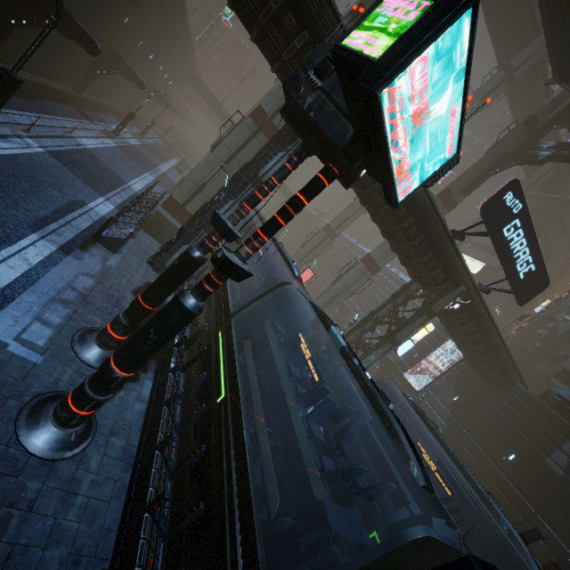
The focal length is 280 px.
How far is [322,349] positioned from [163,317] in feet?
66.1

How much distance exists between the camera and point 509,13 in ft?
108

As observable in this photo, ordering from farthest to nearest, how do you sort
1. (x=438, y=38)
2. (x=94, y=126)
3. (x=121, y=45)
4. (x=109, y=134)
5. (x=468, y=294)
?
1. (x=121, y=45)
2. (x=109, y=134)
3. (x=94, y=126)
4. (x=468, y=294)
5. (x=438, y=38)

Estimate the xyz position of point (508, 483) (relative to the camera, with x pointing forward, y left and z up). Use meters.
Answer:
(20.77, -16.26, -14.44)

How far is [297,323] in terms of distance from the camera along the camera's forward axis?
1170cm

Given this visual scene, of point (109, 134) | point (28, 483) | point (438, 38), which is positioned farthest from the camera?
point (109, 134)

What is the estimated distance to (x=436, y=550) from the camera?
4.43 metres

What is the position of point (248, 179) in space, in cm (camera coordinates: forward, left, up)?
(1252, 158, 464)

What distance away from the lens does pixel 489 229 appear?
13359 millimetres

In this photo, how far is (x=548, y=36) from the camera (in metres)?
19.9

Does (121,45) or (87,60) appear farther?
(121,45)

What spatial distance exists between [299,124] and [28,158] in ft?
38.9

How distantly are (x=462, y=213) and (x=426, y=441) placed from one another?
64664mm

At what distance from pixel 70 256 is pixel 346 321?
3671 cm

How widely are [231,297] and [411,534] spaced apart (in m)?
10.2

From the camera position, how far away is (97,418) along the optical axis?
6.50 m

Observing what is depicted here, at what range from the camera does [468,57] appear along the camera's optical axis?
12.1ft

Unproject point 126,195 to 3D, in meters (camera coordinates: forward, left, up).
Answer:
(17.31, 9.66, 5.44)

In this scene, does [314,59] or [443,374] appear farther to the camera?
[443,374]

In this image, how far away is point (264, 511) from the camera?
6.10 meters

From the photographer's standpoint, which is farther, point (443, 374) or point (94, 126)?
point (443, 374)

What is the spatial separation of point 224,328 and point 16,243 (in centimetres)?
673

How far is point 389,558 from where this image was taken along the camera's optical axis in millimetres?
4117
